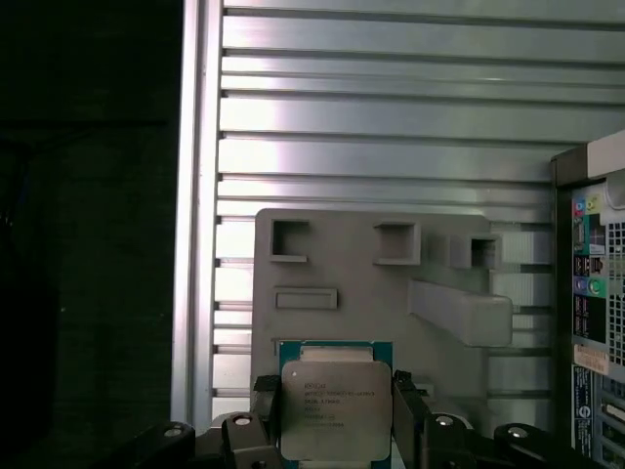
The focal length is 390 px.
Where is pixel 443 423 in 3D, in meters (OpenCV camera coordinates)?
(0.038, 0.053, 0.111)

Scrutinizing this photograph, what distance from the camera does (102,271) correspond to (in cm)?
116.4

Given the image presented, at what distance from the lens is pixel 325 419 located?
5.84 inches

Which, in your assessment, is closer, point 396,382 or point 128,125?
point 396,382

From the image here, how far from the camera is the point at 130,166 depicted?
3.866 ft

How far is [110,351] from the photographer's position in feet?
3.789

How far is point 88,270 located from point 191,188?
0.989 m

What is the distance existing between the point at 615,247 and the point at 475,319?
17.7cm

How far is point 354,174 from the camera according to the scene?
36.6cm

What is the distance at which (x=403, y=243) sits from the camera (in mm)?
354

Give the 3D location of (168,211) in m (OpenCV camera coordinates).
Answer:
(-0.433, -0.082, 1.180)

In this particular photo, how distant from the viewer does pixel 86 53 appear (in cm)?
118.9

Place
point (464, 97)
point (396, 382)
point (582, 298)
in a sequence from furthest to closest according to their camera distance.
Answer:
point (464, 97)
point (582, 298)
point (396, 382)

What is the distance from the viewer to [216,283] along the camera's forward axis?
360 millimetres

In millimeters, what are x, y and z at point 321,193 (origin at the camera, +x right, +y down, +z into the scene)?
(11, -42, 366)

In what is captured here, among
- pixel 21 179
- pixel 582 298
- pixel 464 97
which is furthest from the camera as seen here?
pixel 21 179

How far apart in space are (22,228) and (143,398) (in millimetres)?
630

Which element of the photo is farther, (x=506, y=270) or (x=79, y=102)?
(x=79, y=102)

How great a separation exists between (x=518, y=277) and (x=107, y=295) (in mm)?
1142

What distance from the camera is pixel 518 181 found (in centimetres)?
37.0

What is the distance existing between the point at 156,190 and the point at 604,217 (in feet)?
3.701

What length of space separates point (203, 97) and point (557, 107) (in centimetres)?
34.1

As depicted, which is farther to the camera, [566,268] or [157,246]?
[157,246]
